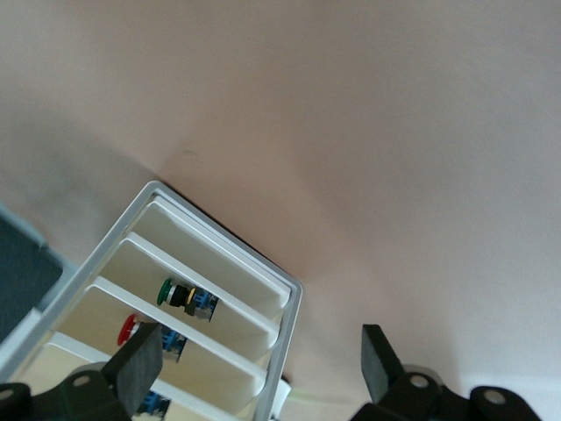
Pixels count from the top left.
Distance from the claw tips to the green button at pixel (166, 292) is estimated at 12.9 inches.
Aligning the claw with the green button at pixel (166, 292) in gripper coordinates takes 5.7 inches to the left and 2.7 inches down.
